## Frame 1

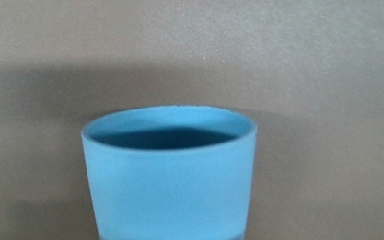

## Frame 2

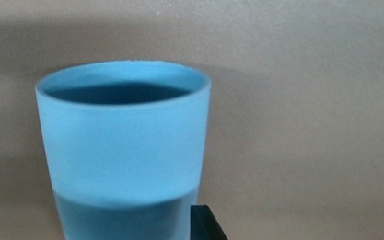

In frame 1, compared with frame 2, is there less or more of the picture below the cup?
less

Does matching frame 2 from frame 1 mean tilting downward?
yes

